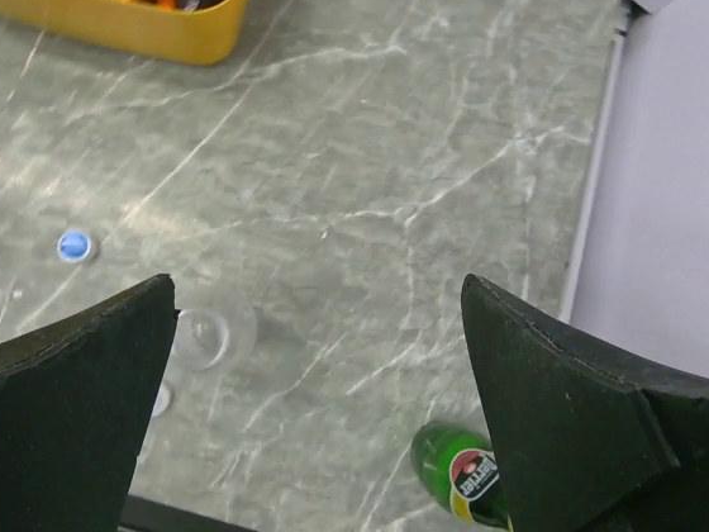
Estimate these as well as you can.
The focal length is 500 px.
Suppose the picture is reflected across a vertical line. Would the bottle at (453, 461) then sit to the right or left of the blue cap at (76, 246)? left
Rotate this picture by 180°. Which side is the bottle at (453, 461) on relative to the blue cap at (76, 246), left or right? left
If a waterline drawn on the image rose steadily from its bottom edge, which of the blue cap at (76, 246) or the bottle at (453, 461) would it reach first? the bottle
If the photo were a map with north at the top, would the blue cap at (76, 246) be south of the bottle at (453, 461)? no
